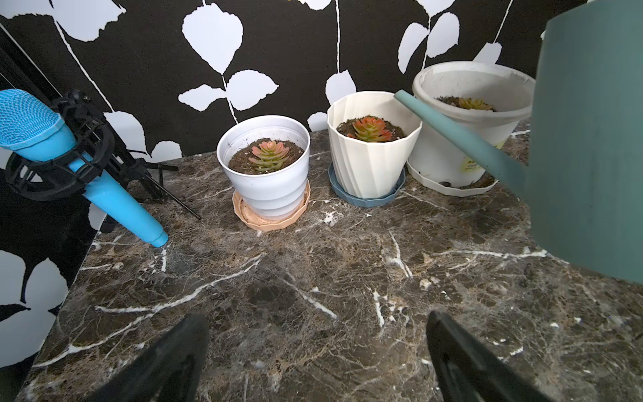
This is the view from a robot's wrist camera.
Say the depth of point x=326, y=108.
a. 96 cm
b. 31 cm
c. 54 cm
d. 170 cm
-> c. 54 cm
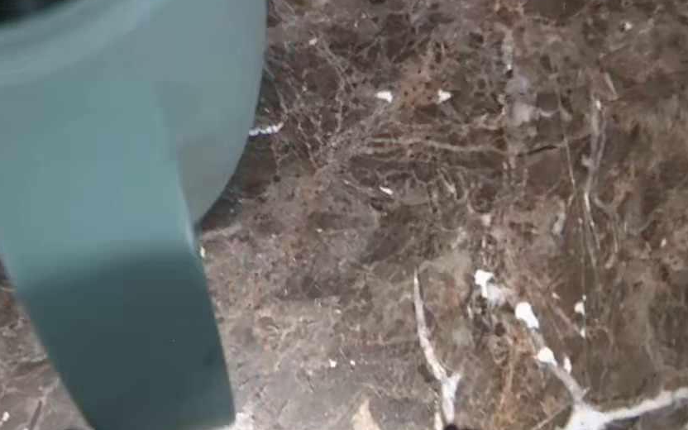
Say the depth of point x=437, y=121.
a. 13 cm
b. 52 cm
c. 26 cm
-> c. 26 cm
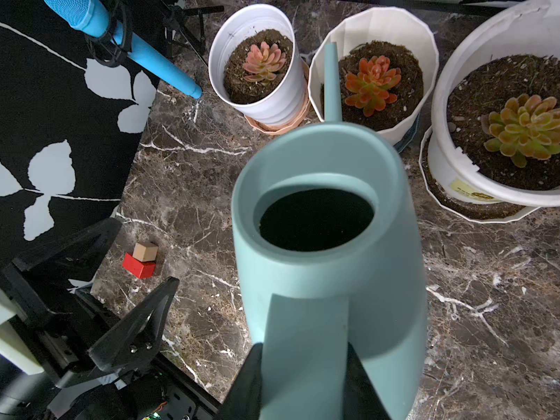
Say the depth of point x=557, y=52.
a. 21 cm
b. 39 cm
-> a. 21 cm
